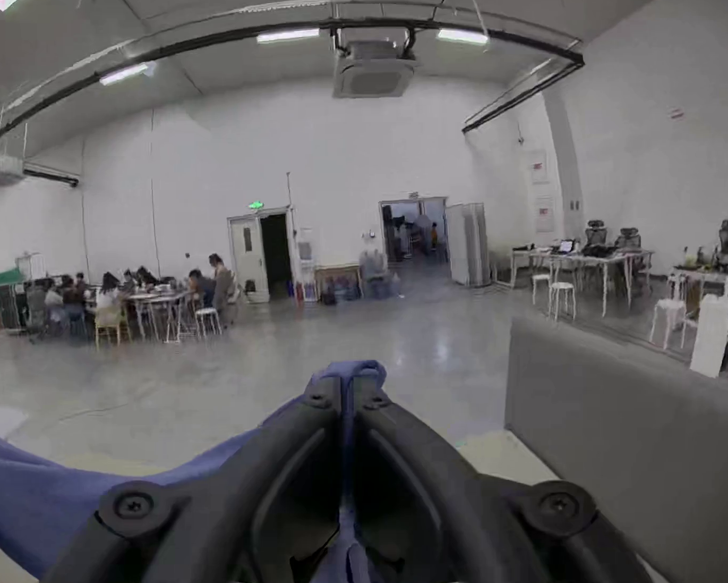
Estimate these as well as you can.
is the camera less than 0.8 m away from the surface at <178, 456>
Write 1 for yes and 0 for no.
0

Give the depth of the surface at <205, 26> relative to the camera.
3.22 m.

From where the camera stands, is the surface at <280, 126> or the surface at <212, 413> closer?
The surface at <212, 413>.

